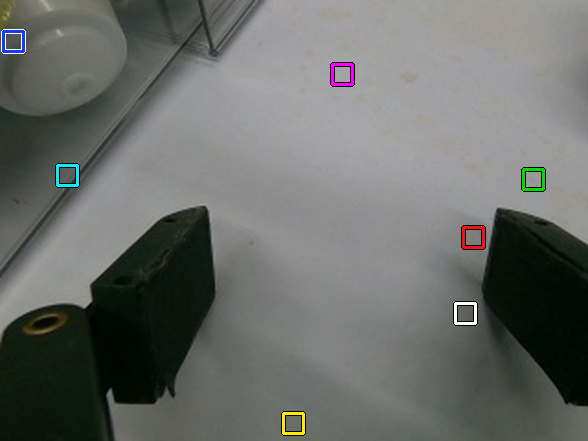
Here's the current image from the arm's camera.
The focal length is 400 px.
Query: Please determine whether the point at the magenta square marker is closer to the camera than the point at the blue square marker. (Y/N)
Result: N
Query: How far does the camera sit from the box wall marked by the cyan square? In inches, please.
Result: 4.9 inches
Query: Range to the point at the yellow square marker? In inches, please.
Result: 3.6 inches
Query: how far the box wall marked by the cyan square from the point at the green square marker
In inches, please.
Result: 5.6 inches
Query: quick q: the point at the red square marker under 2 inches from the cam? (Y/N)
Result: N
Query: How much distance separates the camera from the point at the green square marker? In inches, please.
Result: 4.7 inches
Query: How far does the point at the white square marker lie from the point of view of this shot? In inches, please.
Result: 4.0 inches
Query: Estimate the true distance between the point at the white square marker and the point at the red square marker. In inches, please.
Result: 0.9 inches
